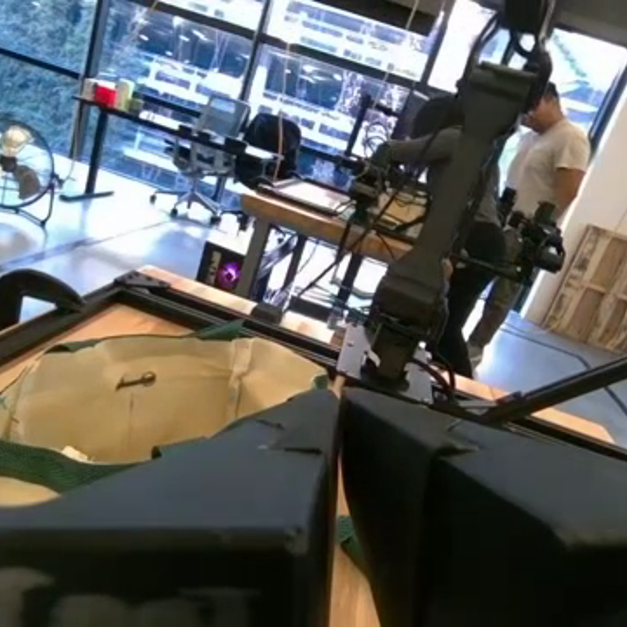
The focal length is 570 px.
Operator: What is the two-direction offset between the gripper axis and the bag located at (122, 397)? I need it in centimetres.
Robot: 11.6 left and 11.4 down
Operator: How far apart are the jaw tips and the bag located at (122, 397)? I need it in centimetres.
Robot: 27.7
